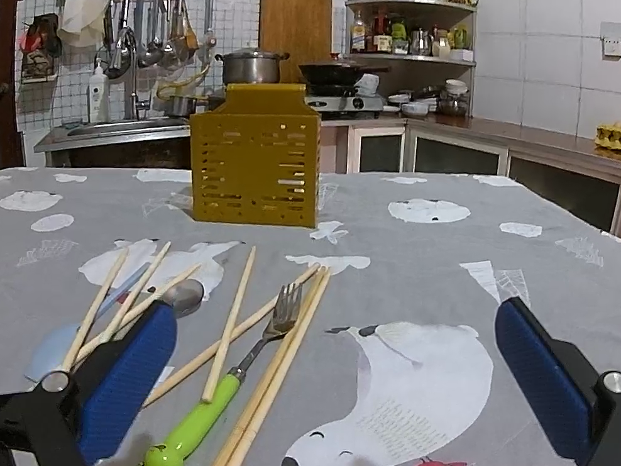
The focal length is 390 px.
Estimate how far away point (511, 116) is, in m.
1.90
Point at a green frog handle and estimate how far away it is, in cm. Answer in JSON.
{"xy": [219, 402], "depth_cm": 17.9}
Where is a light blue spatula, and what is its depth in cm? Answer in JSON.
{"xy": [51, 352], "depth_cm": 19.0}
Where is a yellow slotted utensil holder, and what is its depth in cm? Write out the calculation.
Location: (254, 173)
Edges: (190, 154), (318, 156)
Size in the image = sqrt((318 - 190)^2 + (156 - 154)^2) = 128 px
True size: about 15.3 cm
Depth = focal length * true size / size in the image = 390 * 15.3 / 128 = 46.6 cm
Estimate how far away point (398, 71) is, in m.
2.29
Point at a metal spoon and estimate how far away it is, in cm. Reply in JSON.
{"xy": [182, 297], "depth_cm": 26.8}
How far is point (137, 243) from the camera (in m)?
0.38
